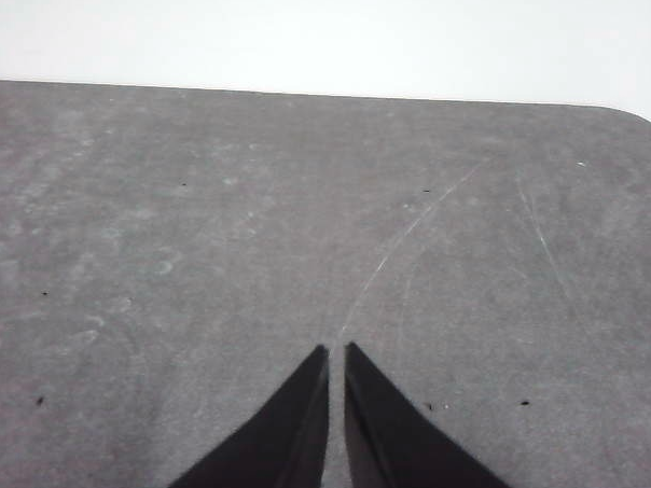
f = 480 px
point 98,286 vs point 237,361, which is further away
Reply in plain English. Point 98,286, by depth.
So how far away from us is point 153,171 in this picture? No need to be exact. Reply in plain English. 46 centimetres or so.
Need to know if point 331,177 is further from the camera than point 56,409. yes
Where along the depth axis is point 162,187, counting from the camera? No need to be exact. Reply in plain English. The depth is 43 centimetres.
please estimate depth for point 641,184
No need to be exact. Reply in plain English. I'd estimate 50 centimetres.
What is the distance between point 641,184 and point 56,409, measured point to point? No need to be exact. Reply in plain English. They're about 55 centimetres apart.
